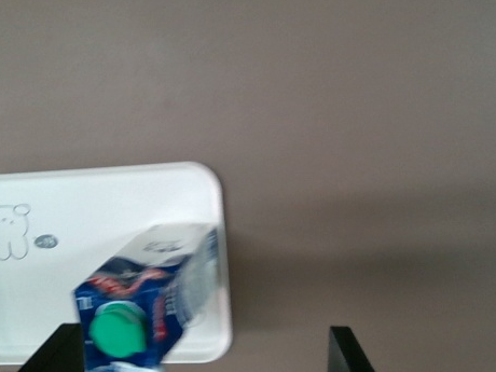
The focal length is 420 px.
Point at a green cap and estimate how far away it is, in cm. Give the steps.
Position in the image: (116, 329)
Edges: (89, 332), (144, 328)
Span in pixels = √((144 − 89)² + (332 − 328)²) = 55 px
Real span ≈ 3.5 cm
Distance = focal length × real span / span in pixels = 420 × 3.5 / 55 = 26.7 cm
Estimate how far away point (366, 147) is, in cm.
42.4
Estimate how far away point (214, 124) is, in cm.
43.6
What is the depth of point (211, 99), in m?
0.433
